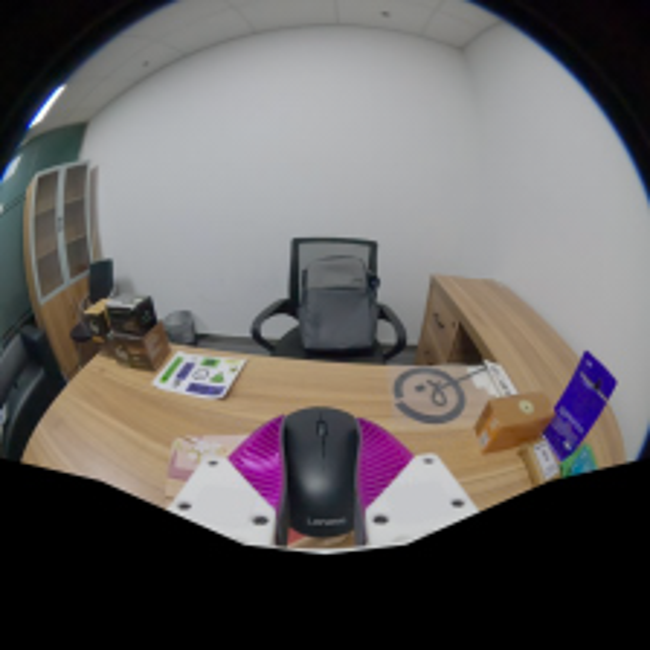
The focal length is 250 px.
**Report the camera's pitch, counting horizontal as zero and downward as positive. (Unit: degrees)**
29°

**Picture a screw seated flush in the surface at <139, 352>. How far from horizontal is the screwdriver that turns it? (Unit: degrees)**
2°

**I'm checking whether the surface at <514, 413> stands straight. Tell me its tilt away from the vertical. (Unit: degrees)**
88°

